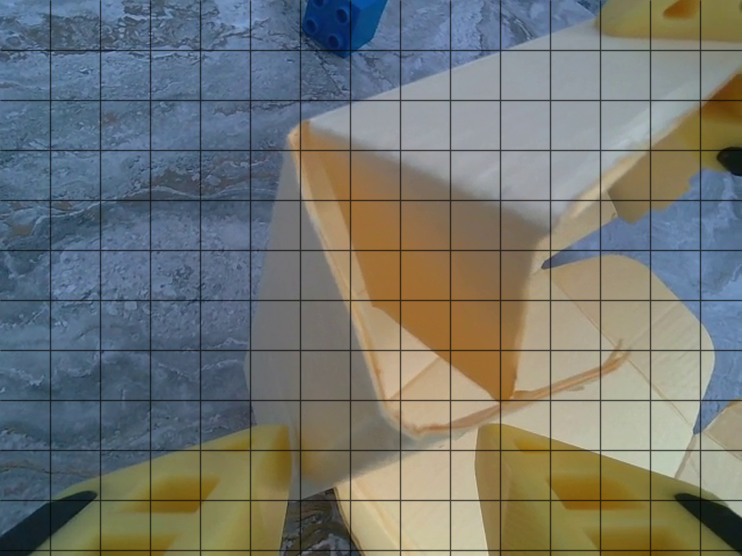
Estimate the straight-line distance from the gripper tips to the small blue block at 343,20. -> Around 9.5 in.
